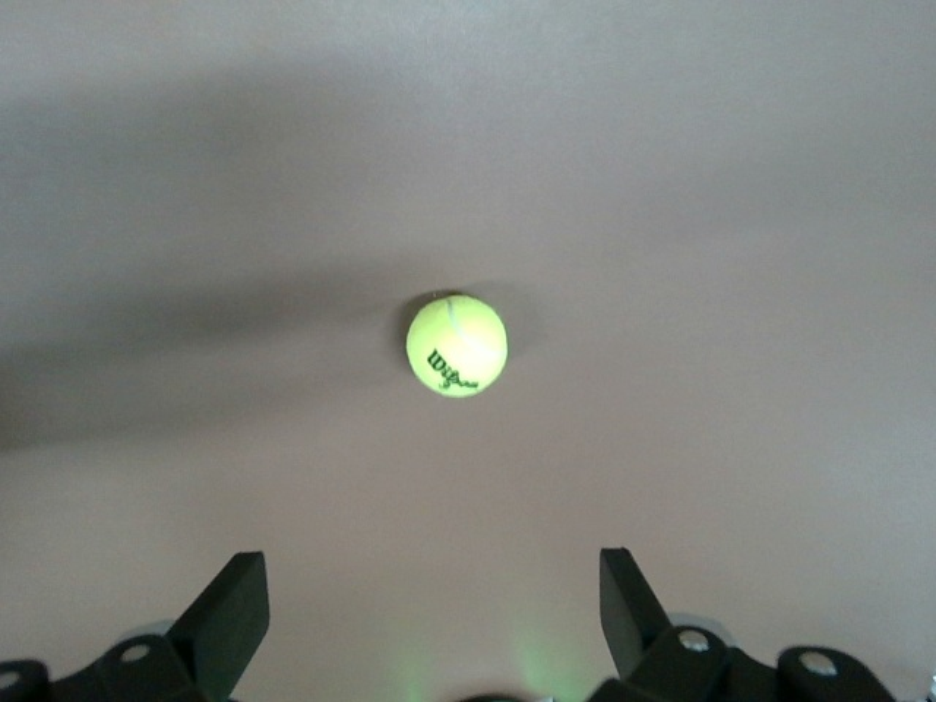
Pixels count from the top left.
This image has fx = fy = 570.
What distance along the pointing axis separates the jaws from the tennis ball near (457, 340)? Close to 200 mm.
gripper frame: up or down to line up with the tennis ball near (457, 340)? It's up.
